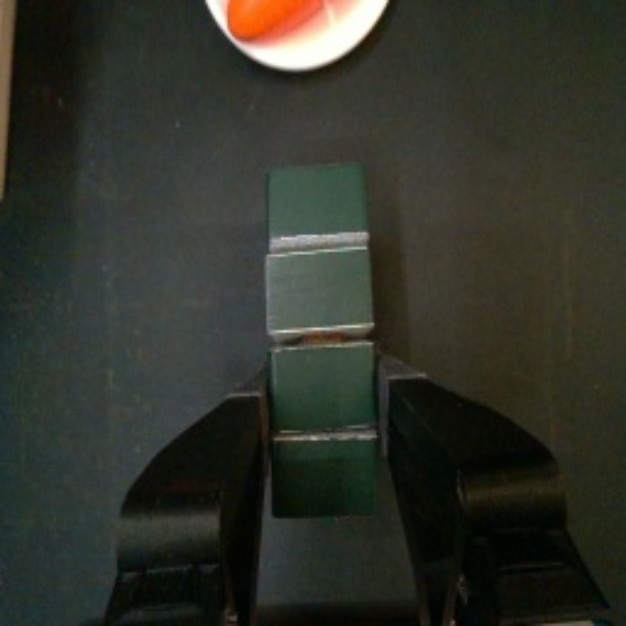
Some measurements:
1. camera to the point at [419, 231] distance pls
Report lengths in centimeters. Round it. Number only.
19
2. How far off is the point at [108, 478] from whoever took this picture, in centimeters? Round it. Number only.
19
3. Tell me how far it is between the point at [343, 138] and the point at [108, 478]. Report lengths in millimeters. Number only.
176
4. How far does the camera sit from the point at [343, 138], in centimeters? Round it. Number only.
19
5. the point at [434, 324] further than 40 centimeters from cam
no
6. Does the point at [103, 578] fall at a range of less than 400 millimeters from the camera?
yes
